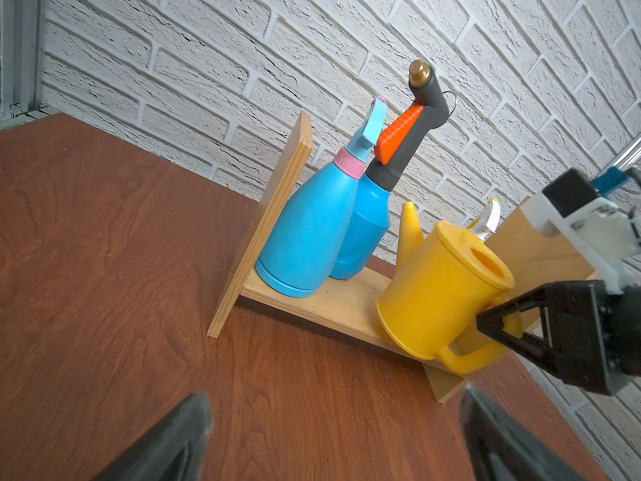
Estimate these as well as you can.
For this image, determine the depth of the yellow watering can at (436,291).
Answer: 27.2 cm.
How far from the camera would you say the spot at (281,204) is?
Answer: 23.4 cm.
Please report the distance between the lens and the spot at (206,435).
Answer: 8.9 cm.
